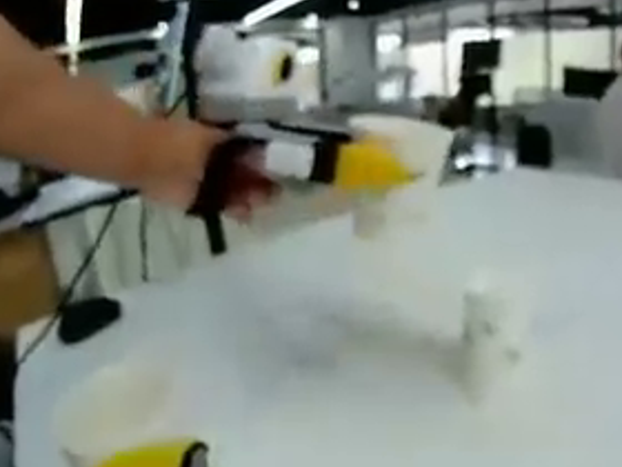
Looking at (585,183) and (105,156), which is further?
(585,183)

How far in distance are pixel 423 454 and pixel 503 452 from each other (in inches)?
2.13

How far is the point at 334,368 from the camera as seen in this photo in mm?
412

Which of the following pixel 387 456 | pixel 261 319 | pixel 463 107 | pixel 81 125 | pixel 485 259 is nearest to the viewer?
pixel 387 456

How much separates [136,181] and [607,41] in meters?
5.806

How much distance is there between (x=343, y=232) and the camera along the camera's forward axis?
80.1 centimetres

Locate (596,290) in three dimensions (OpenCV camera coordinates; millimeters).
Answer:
(317, 65, 456)

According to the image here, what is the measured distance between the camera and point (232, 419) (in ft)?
1.187

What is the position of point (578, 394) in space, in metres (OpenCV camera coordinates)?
(0.196, 0.126, 0.301)

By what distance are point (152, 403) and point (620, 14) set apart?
593.3 centimetres

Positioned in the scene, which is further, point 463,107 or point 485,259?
point 463,107

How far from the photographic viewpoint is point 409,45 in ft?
17.907

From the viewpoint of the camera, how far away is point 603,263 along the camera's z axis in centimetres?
51.7

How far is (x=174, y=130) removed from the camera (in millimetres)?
359

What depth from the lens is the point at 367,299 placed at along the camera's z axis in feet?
1.763

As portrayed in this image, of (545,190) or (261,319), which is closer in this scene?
(261,319)

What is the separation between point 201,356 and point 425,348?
0.750ft

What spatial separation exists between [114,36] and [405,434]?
670.7cm

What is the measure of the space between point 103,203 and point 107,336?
0.706 ft

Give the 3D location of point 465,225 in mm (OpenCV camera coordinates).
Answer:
(253, -13, 746)

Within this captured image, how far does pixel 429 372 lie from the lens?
1.232 feet

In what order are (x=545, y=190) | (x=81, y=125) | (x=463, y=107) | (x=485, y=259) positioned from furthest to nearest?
(x=463, y=107), (x=545, y=190), (x=485, y=259), (x=81, y=125)

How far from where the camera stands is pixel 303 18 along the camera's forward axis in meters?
5.758
